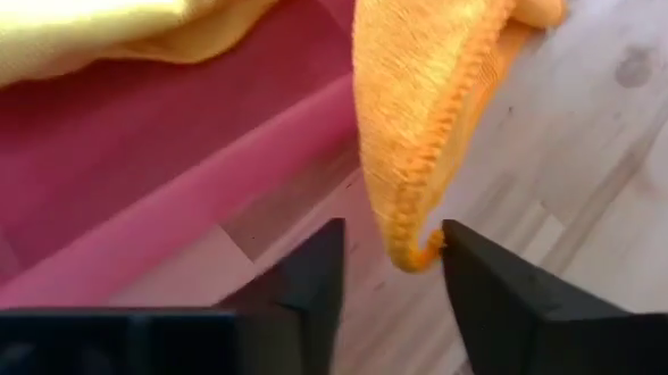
Prompt: Is advancing the gripper 20 mm too little to take its fingertips up to the pink tray at [148, 143]? Reply YES or NO.
Response: YES

Prompt: Which is it in the photo: is the pink tray at [148, 143] up or down from the yellow towel at [84, 13]?
Response: down

Prompt: Judging by the picture, is the gripper right of the pink tray at [148, 143] or left of it?
Response: right

Prompt: Looking at this wrist camera image, in which direction, left or right, would the yellow towel at [84, 13] have to be shifted to sit in line with the gripper?
Response: right

Prompt: After a forward step of 21 mm, would the gripper's fingertips sit beyond the yellow towel at [84, 13]? Reply YES or NO.
Response: NO

